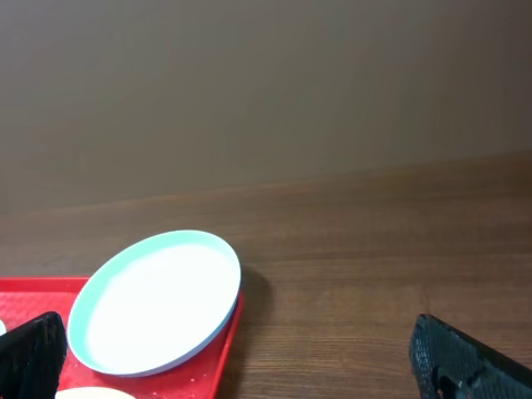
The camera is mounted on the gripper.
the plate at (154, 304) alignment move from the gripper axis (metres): left 0.093, down 0.197
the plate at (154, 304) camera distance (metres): 0.392
